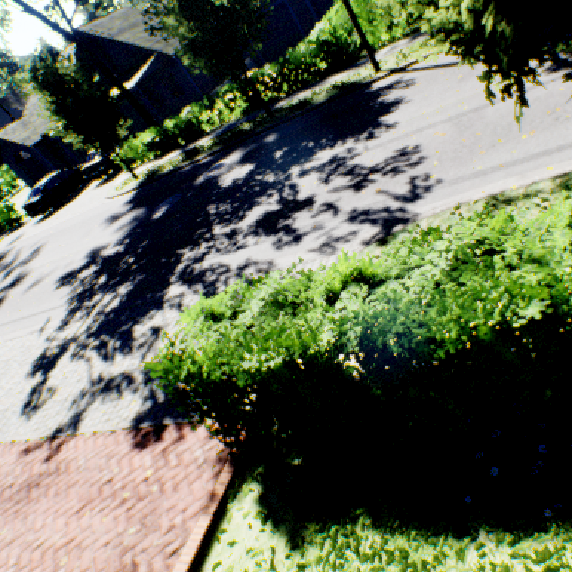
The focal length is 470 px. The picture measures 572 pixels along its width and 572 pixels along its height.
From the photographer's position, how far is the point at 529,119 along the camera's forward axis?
8.22 meters

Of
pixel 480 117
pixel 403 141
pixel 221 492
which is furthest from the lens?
pixel 403 141

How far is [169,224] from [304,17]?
61.6ft

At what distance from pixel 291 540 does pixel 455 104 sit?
31.1 ft

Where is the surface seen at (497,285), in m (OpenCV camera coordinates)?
(1.62, -0.02, 3.51)

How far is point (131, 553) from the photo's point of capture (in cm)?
603

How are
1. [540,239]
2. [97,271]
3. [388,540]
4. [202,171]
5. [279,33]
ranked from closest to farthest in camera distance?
[540,239] < [388,540] < [97,271] < [202,171] < [279,33]

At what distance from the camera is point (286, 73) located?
19.4m

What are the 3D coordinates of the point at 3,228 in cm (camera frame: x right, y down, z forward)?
(-1804, -396, 3239)

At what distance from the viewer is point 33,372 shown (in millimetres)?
12004

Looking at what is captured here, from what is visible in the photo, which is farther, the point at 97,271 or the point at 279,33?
the point at 279,33

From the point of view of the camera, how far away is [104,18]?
3317 cm

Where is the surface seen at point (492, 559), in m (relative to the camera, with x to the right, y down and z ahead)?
(1.60, 2.07, 3.77)

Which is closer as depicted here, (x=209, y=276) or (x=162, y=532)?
(x=162, y=532)

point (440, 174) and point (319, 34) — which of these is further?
point (319, 34)

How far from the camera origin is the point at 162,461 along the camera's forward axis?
7109mm

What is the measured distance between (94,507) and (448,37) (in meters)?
7.42

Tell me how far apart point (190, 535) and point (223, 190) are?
10.9 metres

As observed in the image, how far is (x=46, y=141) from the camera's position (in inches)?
1574

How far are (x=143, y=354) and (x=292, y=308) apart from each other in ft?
17.9

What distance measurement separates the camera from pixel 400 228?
7811 mm

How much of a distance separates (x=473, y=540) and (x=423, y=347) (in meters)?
1.57

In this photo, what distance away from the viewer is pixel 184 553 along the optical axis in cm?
550
